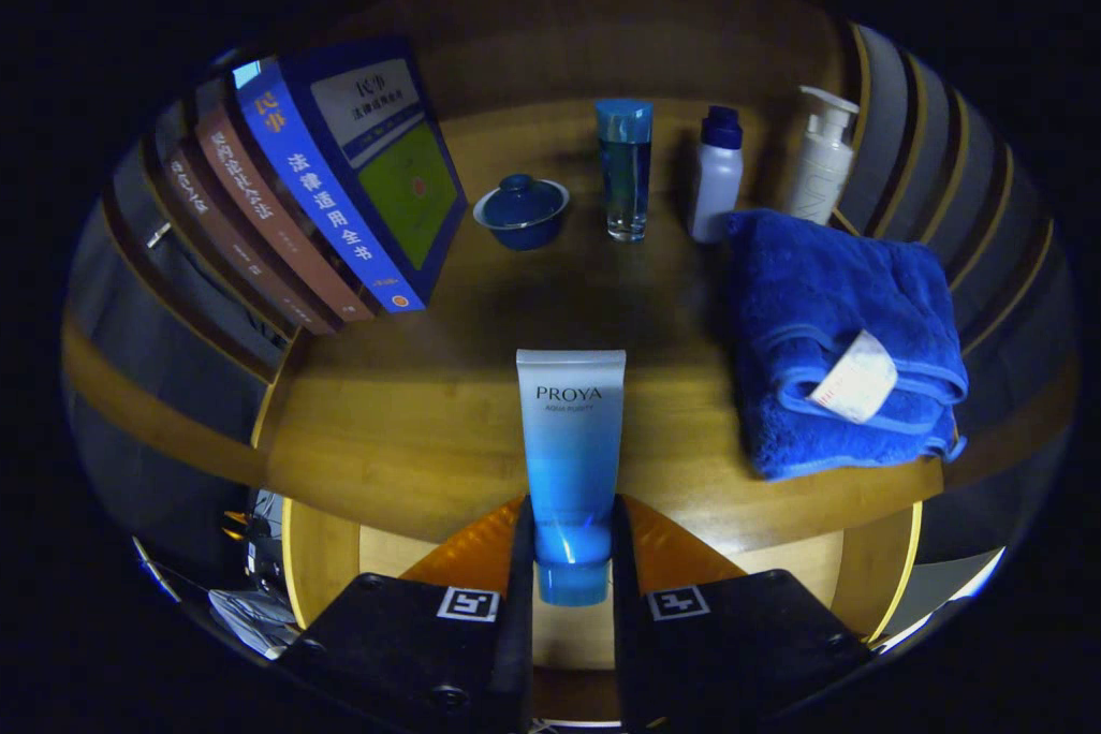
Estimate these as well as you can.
Please compare the blue tube and the pump bottle at pixel x=822, y=160 and say which is nearer to the camera. Tell me briefly. The blue tube is closer.
Is it the folded blue towel or the countertop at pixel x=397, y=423 that's closer to the camera? Tell me briefly. The folded blue towel sits closer.
Which is at a greater distance from the camera, the lidded bowl or the white bottle at pixel x=716, y=177? Tell me briefly. The lidded bowl is further away.
What's the z-distance of the drawer from the camera? Tell me briefly. Estimated at 21.6 centimeters.
